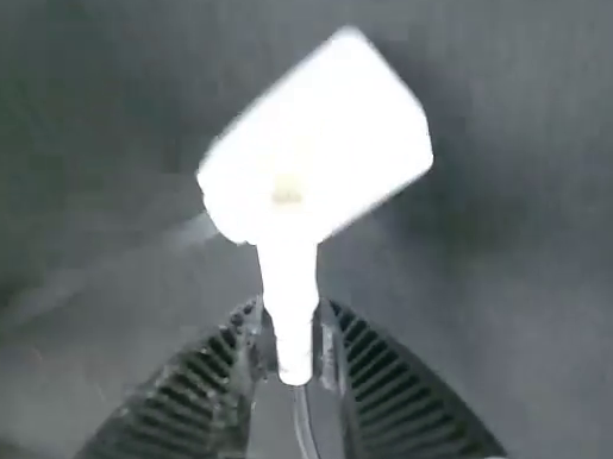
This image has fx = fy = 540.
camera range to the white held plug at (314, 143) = 0.12 m
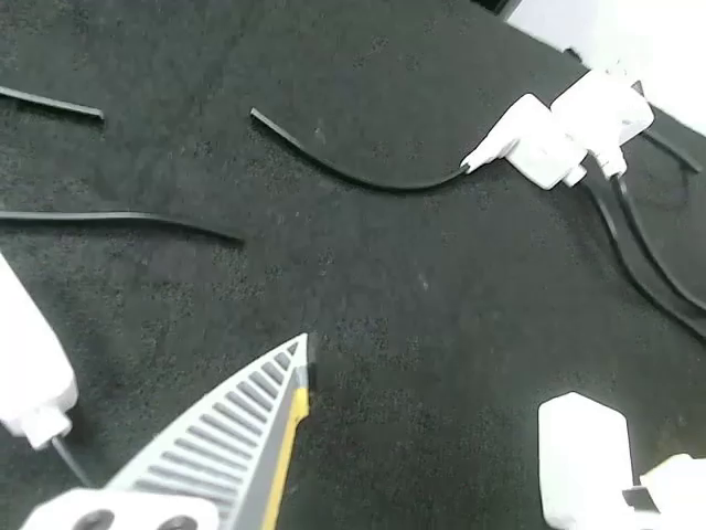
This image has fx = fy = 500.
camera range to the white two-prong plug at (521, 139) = 0.28 m
